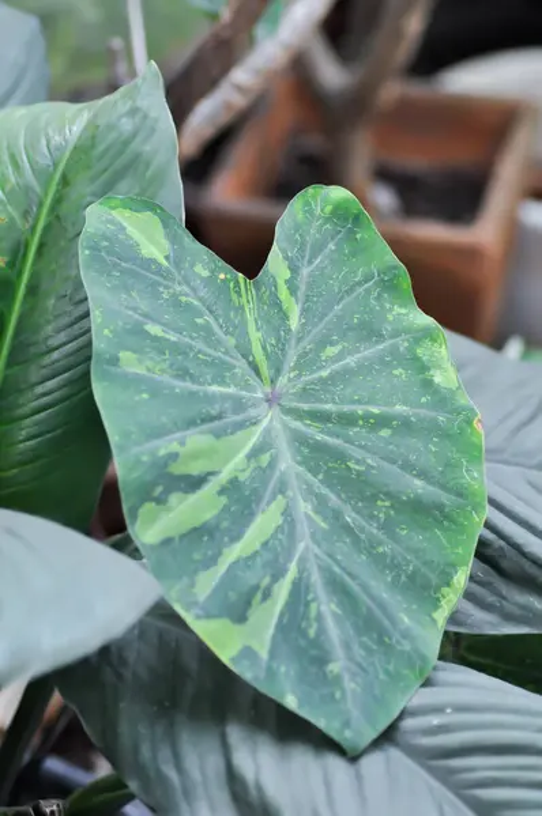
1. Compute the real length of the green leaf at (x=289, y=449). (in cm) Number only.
25.2
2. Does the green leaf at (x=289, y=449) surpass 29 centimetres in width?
no
